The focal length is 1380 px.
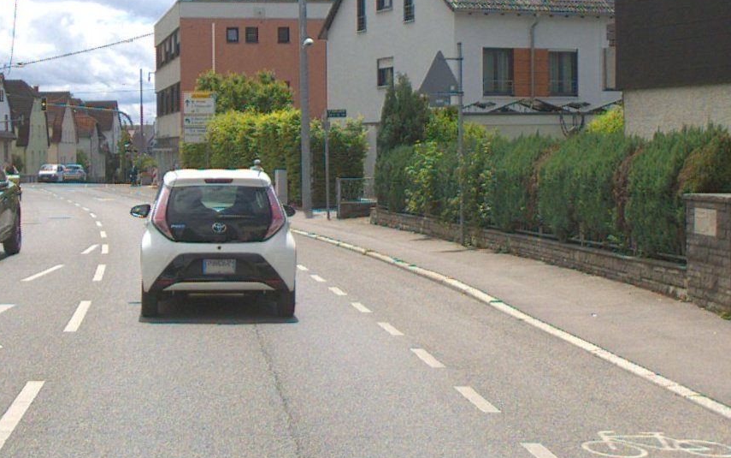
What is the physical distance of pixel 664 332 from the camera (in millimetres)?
12965

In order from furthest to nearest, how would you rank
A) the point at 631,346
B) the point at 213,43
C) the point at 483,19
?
the point at 213,43 → the point at 483,19 → the point at 631,346

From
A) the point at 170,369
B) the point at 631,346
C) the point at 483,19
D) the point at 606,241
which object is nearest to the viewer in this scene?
the point at 170,369

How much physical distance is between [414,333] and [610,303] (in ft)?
10.3

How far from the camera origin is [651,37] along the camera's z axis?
2682 cm

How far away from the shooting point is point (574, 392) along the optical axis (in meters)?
9.82

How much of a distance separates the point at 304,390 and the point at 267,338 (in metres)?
2.83

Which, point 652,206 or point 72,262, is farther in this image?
point 72,262

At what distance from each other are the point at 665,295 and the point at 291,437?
8.71 meters

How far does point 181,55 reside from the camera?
78.9 m

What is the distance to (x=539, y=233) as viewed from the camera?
72.8ft

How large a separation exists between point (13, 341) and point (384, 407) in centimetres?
457

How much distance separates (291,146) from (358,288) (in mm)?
28455

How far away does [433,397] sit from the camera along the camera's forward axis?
9.39 m

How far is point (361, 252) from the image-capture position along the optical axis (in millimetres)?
24854

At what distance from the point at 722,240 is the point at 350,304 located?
13.3 feet

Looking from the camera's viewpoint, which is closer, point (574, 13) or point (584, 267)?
point (584, 267)

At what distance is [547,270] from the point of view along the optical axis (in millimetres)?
19182

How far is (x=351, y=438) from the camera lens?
26.0 ft

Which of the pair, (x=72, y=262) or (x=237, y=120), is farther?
(x=237, y=120)

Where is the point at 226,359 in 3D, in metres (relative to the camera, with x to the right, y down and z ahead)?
(-1.12, 0.99, 11.07)

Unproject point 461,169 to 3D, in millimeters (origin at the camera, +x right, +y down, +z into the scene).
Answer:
(1707, -1027, 24752)

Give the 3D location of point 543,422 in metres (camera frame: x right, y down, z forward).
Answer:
(1.09, 1.13, 8.62)
